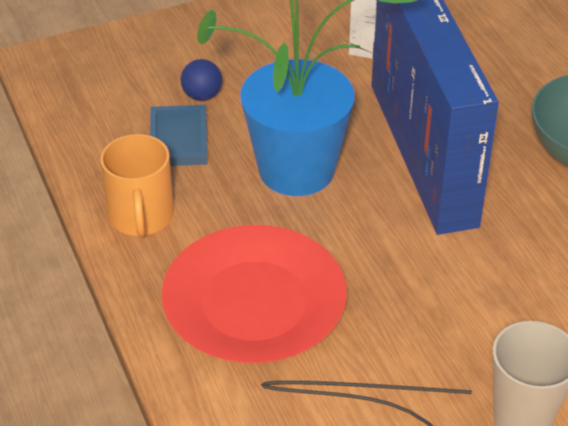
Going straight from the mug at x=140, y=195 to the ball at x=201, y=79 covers 0.3 m.
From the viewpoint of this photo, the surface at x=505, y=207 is 1.6 m away.
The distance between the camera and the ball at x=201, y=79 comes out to 1.7 m.
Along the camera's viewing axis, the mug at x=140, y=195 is 1.5 m out.
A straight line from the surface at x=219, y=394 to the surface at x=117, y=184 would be 0.3 m long.
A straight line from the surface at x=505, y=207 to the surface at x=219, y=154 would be 0.4 m long.
